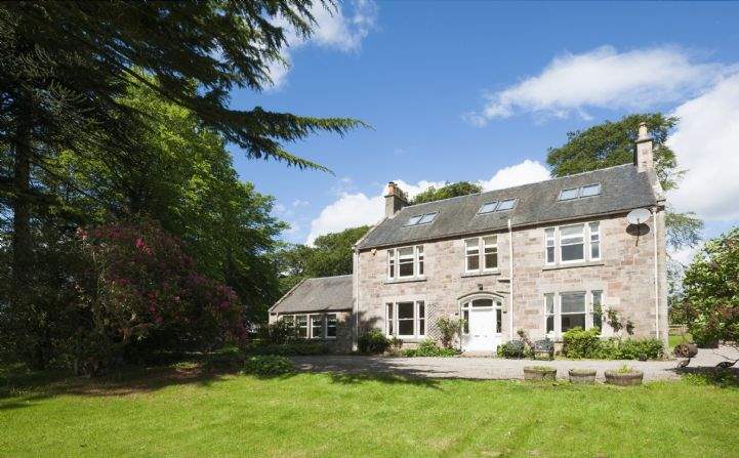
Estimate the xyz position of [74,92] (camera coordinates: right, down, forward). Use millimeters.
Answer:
(-6217, -2871, 10836)

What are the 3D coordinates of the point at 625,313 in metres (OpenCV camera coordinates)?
(10.37, 3.40, 20.83)

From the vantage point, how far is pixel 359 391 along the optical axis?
40.4 feet

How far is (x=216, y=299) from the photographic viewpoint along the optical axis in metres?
16.0

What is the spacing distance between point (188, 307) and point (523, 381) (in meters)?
9.79

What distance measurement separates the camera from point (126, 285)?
13.9m

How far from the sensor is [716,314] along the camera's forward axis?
11914 mm

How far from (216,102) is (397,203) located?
73.7ft

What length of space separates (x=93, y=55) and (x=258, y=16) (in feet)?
12.2

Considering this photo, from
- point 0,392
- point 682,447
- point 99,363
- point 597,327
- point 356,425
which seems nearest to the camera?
point 682,447

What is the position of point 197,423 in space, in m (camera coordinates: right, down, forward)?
(-3.25, 3.68, 9.71)

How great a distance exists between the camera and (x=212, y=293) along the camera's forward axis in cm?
1605

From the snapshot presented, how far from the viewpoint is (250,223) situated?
42.4 meters

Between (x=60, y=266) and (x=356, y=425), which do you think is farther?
(x=60, y=266)

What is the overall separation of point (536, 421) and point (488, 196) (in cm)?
1982

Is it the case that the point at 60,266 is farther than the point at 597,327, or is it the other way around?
the point at 597,327

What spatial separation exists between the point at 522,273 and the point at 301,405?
15.3 m

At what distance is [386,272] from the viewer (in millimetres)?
28453

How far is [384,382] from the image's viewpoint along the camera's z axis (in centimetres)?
1343

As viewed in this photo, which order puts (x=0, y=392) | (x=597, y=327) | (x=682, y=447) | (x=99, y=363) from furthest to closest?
(x=597, y=327)
(x=99, y=363)
(x=0, y=392)
(x=682, y=447)

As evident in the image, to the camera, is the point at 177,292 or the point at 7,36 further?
the point at 177,292

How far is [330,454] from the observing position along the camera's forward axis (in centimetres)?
775

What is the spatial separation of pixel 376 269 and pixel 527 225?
8.91 meters
